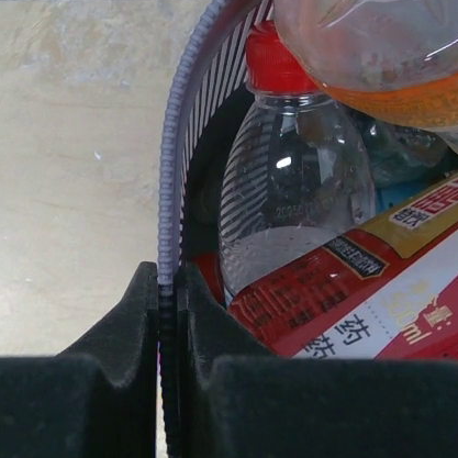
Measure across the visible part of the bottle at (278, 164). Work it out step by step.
True size ≈ 4.7 cm
Edge pixels: (228, 160), (369, 172)
Apparent size = √((369 − 228)² + (172 − 160)²) = 142 px
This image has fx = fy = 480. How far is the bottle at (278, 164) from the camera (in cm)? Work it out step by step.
Distance from the camera = focal length × true size / apparent size = 480 × 4.7 / 142 = 15.9 cm
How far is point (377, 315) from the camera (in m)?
0.111
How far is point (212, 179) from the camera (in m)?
0.167
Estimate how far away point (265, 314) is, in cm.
12.6
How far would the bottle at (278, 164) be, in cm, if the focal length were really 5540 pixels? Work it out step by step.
Distance from the camera = focal length × true size / apparent size = 5540 × 4.7 / 142 = 183.4 cm
